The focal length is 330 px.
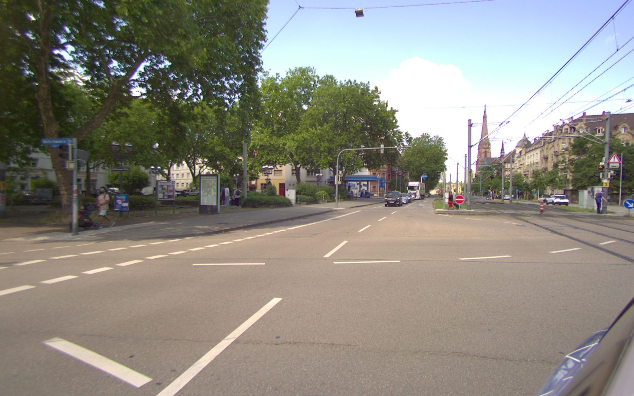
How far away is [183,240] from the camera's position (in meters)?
10.8

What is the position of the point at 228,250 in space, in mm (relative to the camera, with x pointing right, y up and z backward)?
(-2198, -1411, -8536)

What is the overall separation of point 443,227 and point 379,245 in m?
6.47

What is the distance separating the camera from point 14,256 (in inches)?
301

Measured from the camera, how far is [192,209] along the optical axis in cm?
2371

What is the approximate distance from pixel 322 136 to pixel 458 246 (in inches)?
1626

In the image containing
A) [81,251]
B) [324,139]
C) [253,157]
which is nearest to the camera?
[81,251]

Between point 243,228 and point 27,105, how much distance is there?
18622mm

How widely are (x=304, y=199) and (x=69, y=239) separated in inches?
1016

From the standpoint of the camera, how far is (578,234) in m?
11.8

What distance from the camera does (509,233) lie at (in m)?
12.2

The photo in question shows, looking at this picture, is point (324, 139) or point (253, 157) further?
point (253, 157)

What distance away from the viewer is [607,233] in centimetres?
1229

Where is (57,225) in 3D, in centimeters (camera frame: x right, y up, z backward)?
(-1131, -134, -1452)

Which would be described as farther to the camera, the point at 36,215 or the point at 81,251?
the point at 36,215

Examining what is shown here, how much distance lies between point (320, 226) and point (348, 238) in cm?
448

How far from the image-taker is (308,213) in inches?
904

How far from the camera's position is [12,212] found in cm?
2046

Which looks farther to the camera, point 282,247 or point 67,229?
point 67,229

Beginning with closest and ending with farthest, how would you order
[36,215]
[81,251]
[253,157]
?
[81,251], [36,215], [253,157]

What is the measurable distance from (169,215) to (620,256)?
1918 cm

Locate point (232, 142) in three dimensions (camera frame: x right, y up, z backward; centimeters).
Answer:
(-1505, 931, -6120)

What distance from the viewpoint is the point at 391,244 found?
9.63m
